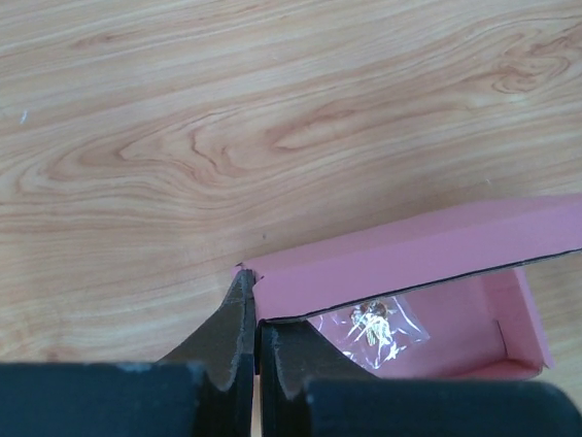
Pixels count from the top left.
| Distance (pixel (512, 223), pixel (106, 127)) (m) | 0.201 |
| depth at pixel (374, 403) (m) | 0.032 |
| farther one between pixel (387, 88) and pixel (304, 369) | pixel (387, 88) |
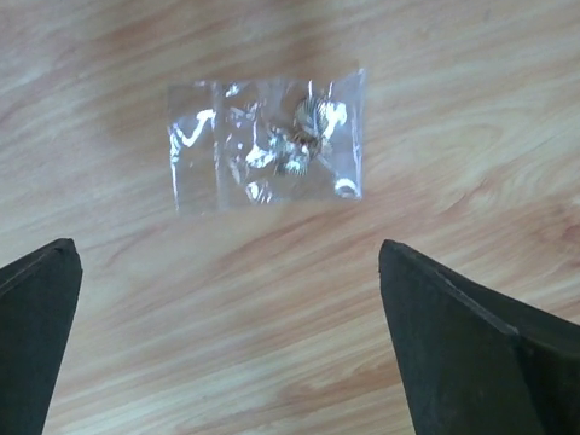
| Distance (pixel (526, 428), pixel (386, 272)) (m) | 0.069 |
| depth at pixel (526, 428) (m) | 0.080 |
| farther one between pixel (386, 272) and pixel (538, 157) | pixel (538, 157) |
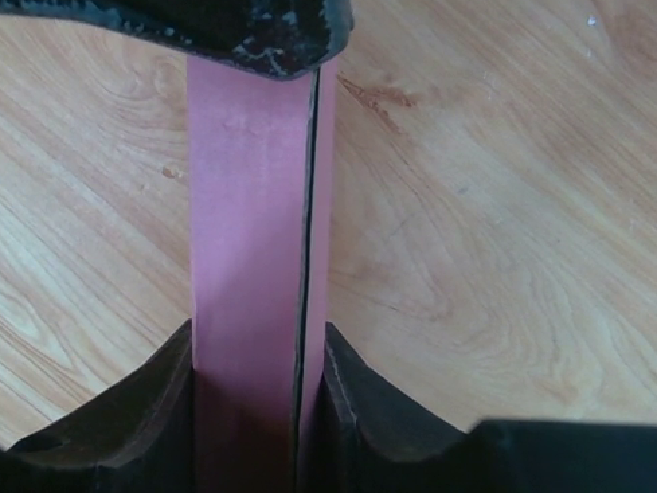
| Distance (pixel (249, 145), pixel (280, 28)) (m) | 0.036 |
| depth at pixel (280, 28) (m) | 0.064 |
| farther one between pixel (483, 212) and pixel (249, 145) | pixel (483, 212) |
